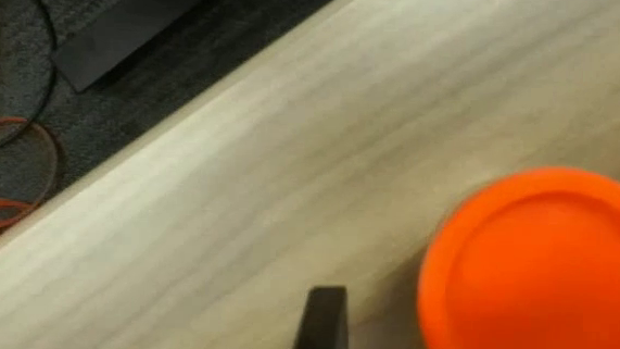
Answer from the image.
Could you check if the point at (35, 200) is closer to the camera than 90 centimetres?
nope
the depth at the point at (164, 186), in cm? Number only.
20.4
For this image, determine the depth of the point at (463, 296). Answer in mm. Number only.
148
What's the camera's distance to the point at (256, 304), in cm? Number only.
20.5
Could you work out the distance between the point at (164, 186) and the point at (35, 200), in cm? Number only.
119.9
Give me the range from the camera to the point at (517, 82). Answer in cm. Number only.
19.5
